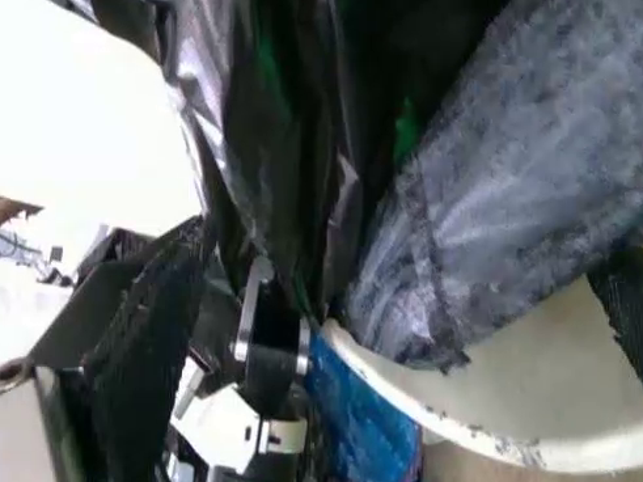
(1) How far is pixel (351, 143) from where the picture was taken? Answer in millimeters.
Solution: 124 mm
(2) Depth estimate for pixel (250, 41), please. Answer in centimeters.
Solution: 10.5 cm
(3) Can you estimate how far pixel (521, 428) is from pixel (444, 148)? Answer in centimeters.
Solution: 10.7 cm
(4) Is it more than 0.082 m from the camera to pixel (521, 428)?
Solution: Yes
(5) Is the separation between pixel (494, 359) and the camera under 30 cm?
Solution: Yes
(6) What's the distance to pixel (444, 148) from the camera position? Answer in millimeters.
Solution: 125 mm
